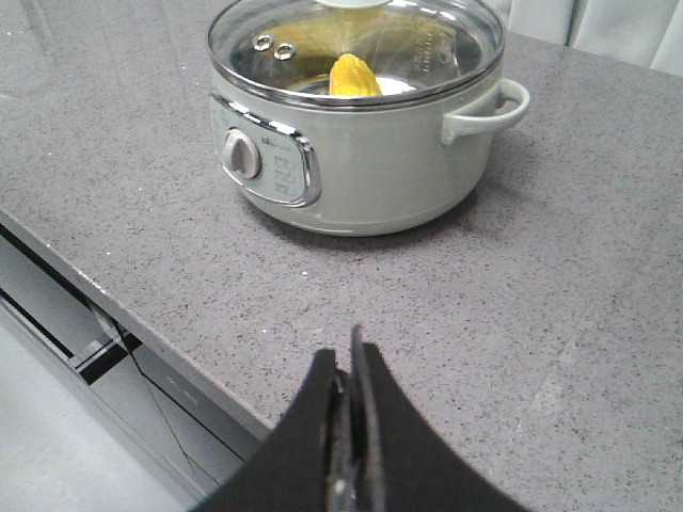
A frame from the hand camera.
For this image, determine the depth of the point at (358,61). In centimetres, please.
50.5 cm
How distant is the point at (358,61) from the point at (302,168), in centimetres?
18.1 cm
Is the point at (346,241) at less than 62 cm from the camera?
yes
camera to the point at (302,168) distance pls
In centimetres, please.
37.7 cm
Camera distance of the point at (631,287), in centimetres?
40.9 cm
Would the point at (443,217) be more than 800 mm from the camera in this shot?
no
